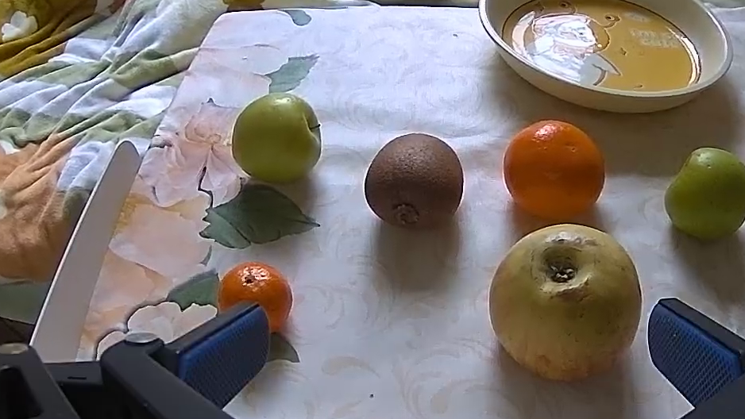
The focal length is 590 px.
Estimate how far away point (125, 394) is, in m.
0.078
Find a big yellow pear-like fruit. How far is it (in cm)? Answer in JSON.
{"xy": [566, 303], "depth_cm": 23.6}
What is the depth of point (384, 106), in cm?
40.3
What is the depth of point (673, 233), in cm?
33.2
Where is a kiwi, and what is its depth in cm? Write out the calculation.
Pixel: (416, 171)
Opposite edges: (364, 180), (463, 180)
Span in the image = 463 − 364 = 99 px
Actual span ≈ 5.3 cm
Depth = focal length × actual span / span in the image = 590 × 5.3 / 99 = 31.6 cm
